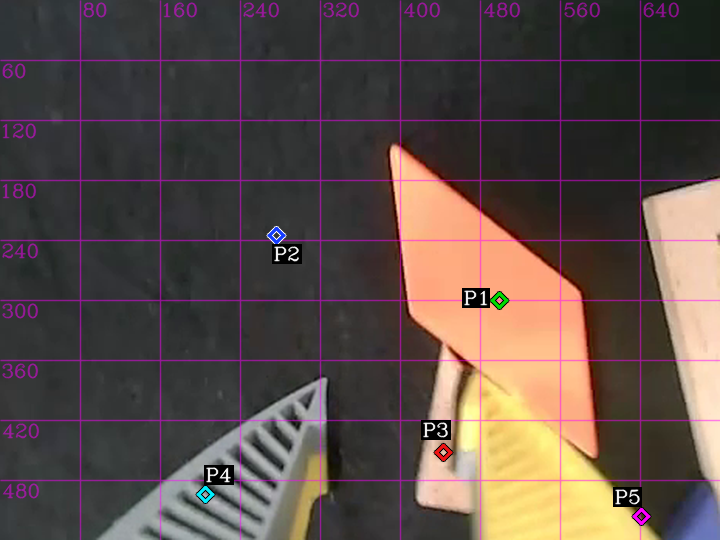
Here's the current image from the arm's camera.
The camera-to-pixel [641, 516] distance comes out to 15 cm.
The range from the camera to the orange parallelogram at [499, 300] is 14 cm.
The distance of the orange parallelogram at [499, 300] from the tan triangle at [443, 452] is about 3 cm.
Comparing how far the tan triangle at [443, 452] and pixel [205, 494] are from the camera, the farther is the tan triangle at [443, 452].
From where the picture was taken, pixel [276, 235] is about 15 cm away.
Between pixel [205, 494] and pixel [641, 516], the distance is 10 cm.
